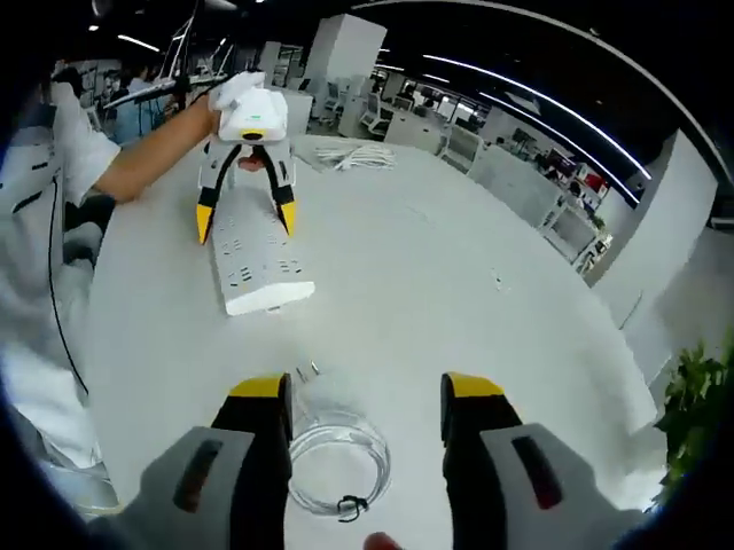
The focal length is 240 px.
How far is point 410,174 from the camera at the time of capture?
65.0cm

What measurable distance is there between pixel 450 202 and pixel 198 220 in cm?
56.7

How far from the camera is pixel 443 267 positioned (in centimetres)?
36.5

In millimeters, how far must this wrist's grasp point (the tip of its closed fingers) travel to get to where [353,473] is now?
106

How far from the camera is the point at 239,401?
0.238ft

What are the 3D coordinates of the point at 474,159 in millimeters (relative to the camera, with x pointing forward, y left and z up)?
(2095, -1098, 1145)

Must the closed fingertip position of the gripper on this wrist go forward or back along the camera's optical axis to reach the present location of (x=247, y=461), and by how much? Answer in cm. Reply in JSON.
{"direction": "back", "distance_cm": 8.3}

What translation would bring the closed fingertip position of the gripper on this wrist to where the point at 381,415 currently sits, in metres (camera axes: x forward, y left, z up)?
(0.056, -0.002, -0.069)

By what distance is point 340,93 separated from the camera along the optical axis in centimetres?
334.7

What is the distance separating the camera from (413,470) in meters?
0.15

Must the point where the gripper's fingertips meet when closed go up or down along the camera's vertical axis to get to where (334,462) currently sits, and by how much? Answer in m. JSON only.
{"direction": "down", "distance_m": 0.093}

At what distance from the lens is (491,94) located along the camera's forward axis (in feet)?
11.53

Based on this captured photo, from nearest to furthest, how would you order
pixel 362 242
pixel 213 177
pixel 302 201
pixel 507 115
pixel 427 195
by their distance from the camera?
pixel 213 177 < pixel 362 242 < pixel 302 201 < pixel 427 195 < pixel 507 115

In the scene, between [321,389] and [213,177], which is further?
[213,177]

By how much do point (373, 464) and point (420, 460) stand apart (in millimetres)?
43

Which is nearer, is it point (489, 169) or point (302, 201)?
point (302, 201)

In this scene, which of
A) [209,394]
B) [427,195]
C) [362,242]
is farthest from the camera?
[427,195]

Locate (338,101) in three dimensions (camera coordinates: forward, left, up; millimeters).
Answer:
(3424, 477, 2976)

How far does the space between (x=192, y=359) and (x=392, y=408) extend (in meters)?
0.18

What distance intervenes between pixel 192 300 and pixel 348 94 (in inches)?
167.42

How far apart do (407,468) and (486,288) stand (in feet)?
0.99

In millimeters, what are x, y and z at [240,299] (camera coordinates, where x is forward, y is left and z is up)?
(192, 111, -24)

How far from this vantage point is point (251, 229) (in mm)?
248

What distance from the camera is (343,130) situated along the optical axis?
131.05 inches

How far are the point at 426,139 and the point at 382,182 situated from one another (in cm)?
245.8

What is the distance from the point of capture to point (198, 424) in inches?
4.96

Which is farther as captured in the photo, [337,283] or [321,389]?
[337,283]
